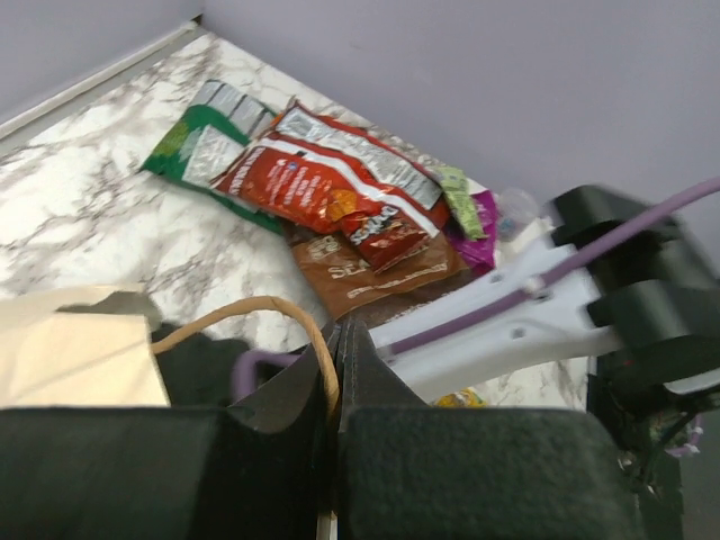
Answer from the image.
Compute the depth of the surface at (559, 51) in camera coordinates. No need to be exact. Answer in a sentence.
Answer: From the viewpoint of this photo, the surface at (559, 51) is 57 cm away.
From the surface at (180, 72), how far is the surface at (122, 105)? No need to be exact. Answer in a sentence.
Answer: The 3D distance between the surface at (180, 72) and the surface at (122, 105) comes to 11 cm.
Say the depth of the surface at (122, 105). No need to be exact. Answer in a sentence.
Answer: In camera coordinates, the surface at (122, 105) has a depth of 54 cm.
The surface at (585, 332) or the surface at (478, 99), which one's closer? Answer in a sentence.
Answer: Comparing the surface at (478, 99) and the surface at (585, 332), the smaller distance from the camera belongs to the surface at (585, 332).
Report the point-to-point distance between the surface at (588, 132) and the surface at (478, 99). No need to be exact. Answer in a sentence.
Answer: Taking depth into account, the surface at (588, 132) and the surface at (478, 99) are 17 cm apart.
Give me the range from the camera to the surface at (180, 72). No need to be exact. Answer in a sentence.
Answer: The surface at (180, 72) lies at roughly 61 cm from the camera.
